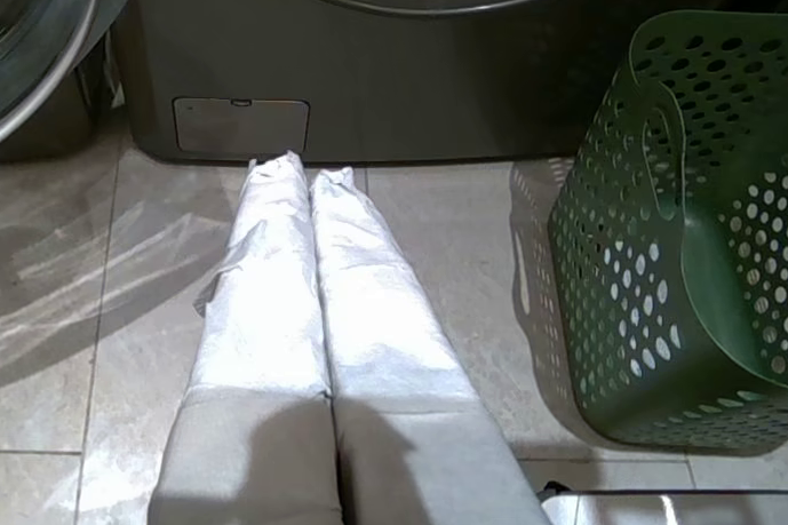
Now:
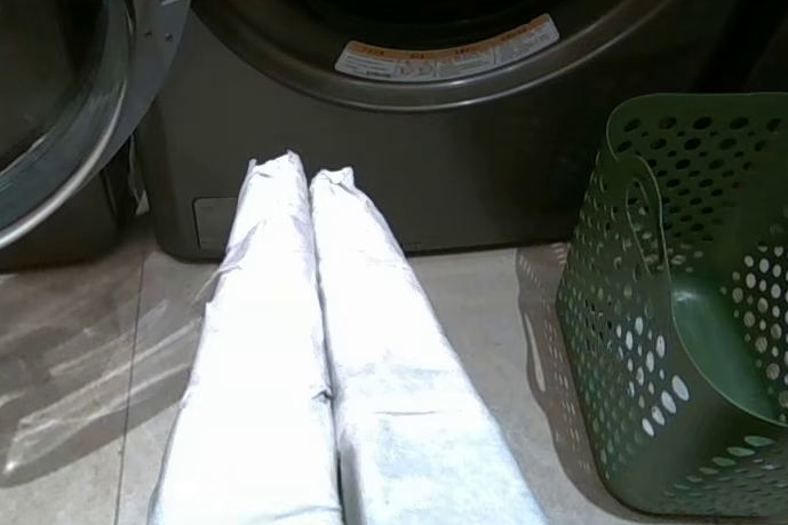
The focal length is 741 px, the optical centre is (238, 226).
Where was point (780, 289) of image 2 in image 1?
[782, 224]
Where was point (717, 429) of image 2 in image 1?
[708, 378]
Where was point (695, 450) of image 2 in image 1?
[682, 394]
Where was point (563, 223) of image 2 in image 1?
[565, 137]
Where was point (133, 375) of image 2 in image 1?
[105, 281]
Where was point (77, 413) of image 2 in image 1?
[46, 319]
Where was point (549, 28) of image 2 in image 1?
out of view
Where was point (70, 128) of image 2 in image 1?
[34, 27]
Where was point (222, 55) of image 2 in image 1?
out of view
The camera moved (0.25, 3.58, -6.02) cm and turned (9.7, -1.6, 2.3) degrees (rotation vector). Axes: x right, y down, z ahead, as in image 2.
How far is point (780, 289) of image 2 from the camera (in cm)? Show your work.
Match in image 1: (782, 224)
Lens distortion: too large to triangulate
Depth by eye ≈ 87.4 cm
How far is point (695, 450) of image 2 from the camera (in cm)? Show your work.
Match in image 1: (682, 394)
Lens distortion: small
With the camera's turn undone = (682, 394) rotated by (-9.7, 1.6, -2.3) degrees = (745, 517)
Shift in y = 517 - 450 = 67 px
Pixels from centre = 517 - 226 = 291 px
Depth = (focal length × move down - pixels from centre × move ahead) / shift = (741 × 3.58 - 291 × (-6.02)) / 67 = (2652.78 - (-1751.82)) / 67 = 4404.6 / 67 = 65.7 cm
